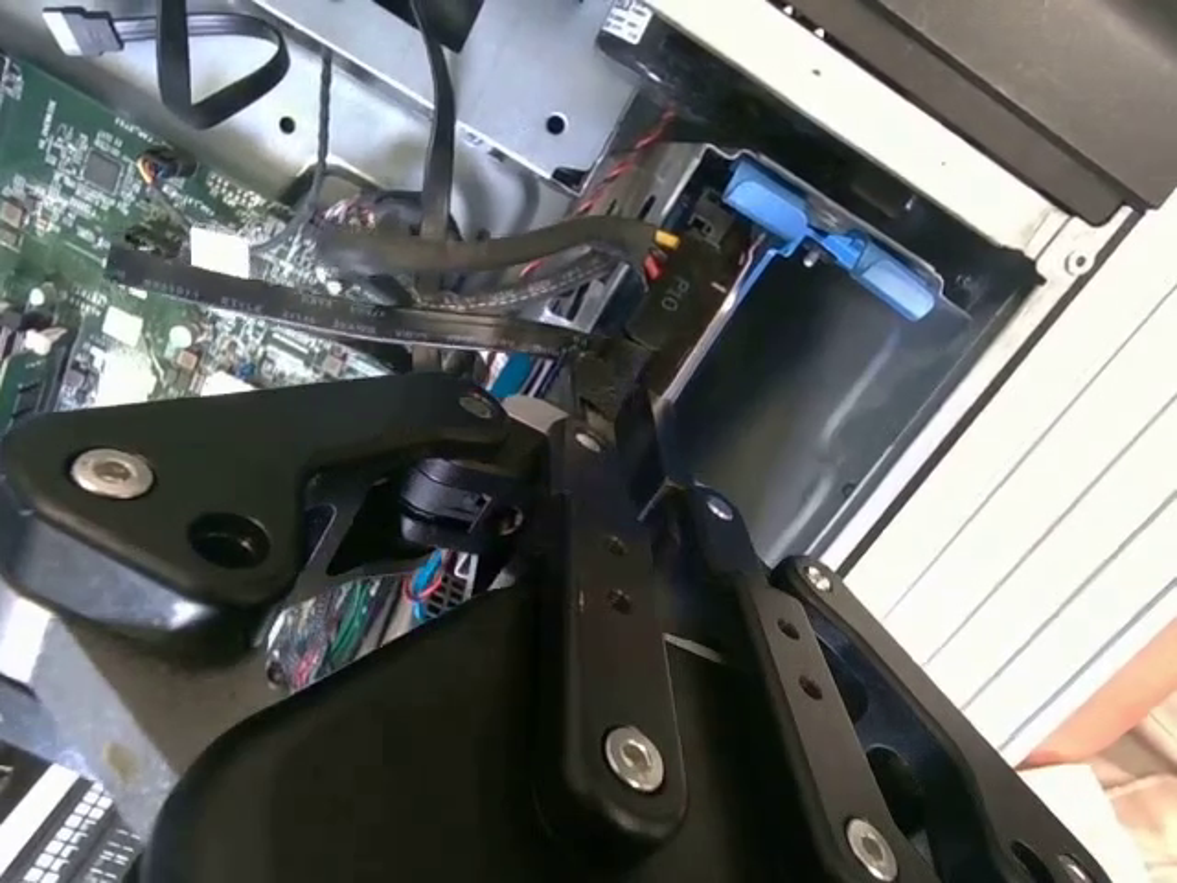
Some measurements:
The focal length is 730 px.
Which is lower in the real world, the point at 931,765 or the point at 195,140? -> point at 195,140
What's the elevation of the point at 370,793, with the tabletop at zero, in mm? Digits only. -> 252
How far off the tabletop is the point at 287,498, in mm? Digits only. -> 227
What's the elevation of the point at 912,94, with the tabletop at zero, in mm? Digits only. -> 164
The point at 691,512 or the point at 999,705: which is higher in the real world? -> point at 691,512
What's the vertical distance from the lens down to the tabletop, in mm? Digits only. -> 296
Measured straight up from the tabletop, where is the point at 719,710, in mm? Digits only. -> 233
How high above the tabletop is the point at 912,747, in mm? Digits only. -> 229
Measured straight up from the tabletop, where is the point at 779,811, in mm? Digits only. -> 247
